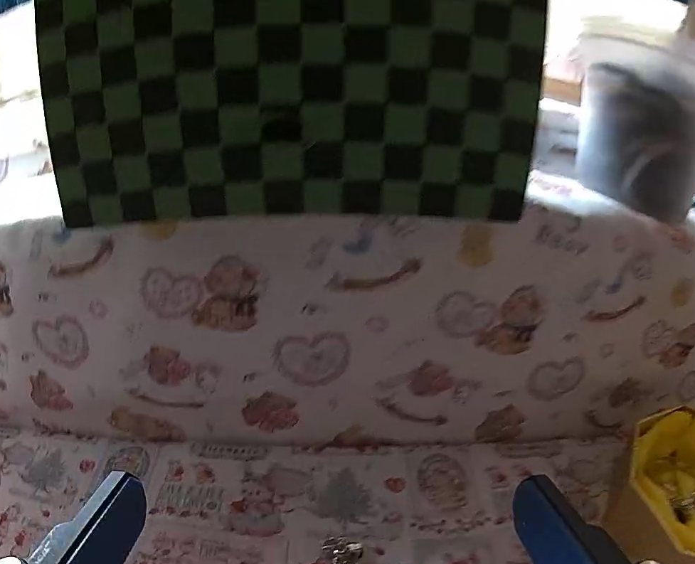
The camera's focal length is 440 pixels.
Question: what depth is the green checkered box at [293, 75] at
Answer: Approx. 0.126 meters

Question: So how far away from us is the surface at [514, 336] in this picture?
Answer: Approx. 0.203 meters

Question: For this image, is the camera closer to the surface at [356, 483] or not, when compared with the surface at [42, 245]?
Answer: No

Question: Please compute the straight-line distance between the surface at [193, 209] and the green checkered box at [293, 75].
Answer: Approx. 0.057 meters

Question: Is the surface at [212, 354] less than 0.08 meters out from the lens?
Answer: No

Question: For my depth test, please say which of the surface at [341, 420] and the surface at [193, 209] is the farther object.
Answer: The surface at [341, 420]

